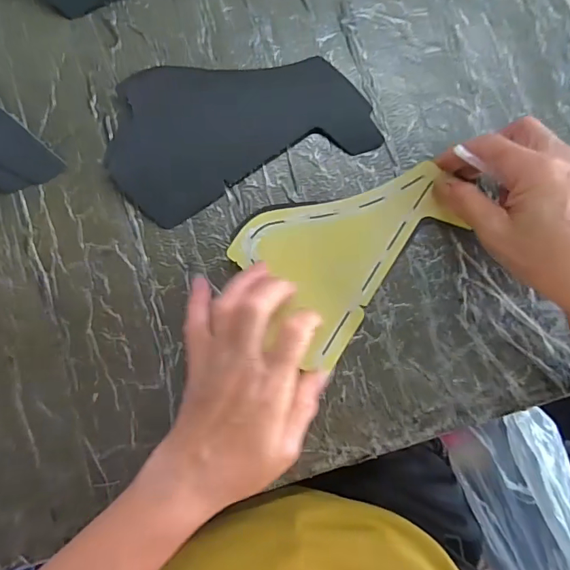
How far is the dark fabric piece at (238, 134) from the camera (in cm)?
33.5
